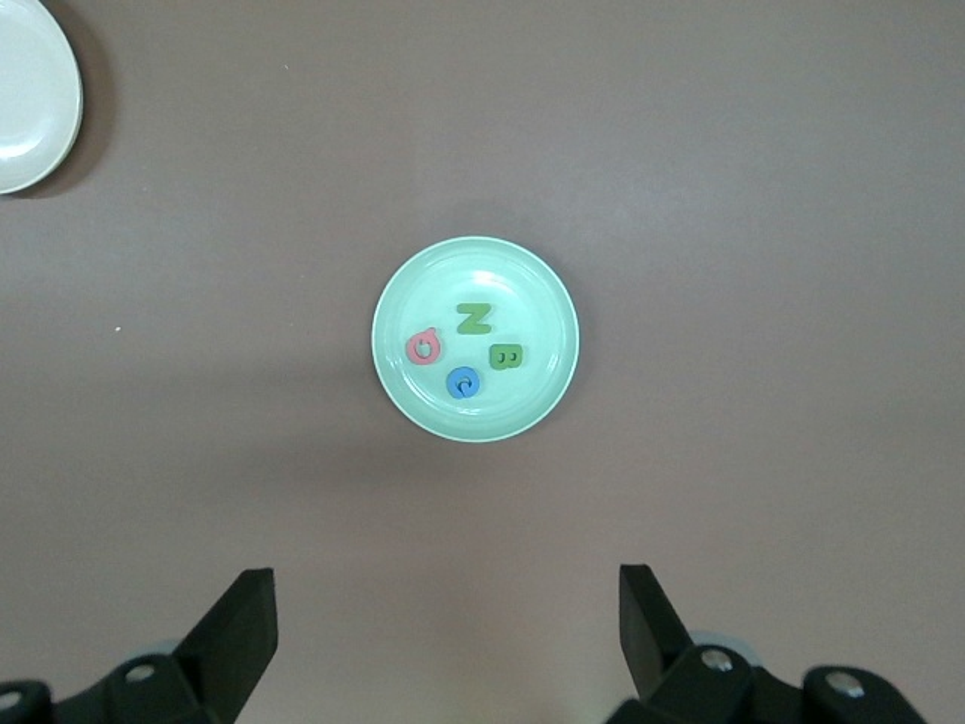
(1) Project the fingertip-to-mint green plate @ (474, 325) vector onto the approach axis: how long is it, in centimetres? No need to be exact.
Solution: 42 centimeters
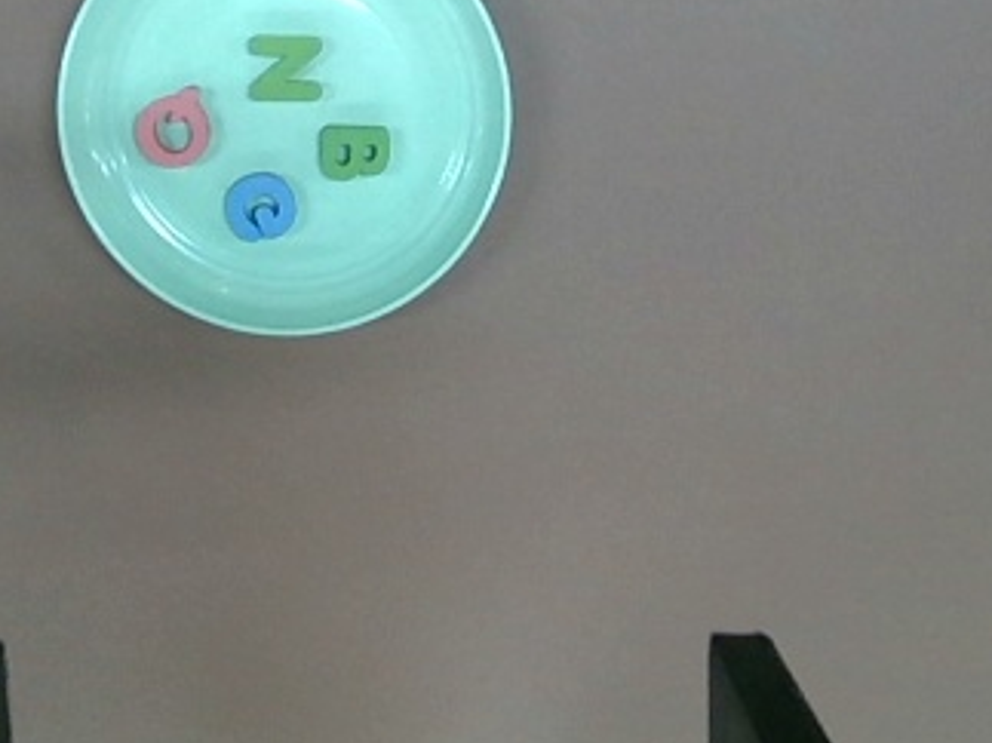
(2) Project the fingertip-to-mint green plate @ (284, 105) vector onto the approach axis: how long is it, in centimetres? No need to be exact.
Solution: 39 centimeters
